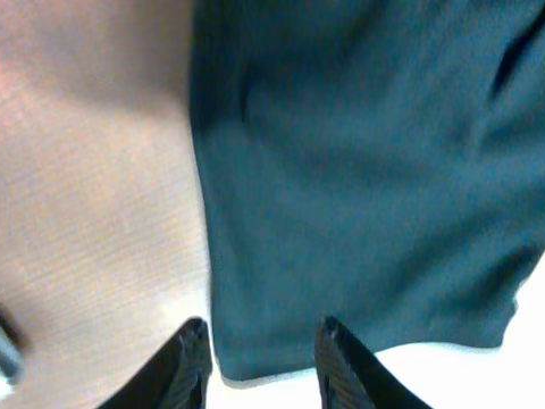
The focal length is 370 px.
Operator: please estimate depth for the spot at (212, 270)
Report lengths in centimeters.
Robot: 19.1 centimeters
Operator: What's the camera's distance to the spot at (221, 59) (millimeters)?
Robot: 163 millimeters
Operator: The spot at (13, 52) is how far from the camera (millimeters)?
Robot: 160 millimeters
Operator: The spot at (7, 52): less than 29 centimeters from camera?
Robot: yes
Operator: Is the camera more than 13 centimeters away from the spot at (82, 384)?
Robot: yes
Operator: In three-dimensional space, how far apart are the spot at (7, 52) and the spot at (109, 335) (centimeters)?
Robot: 14.9 centimeters
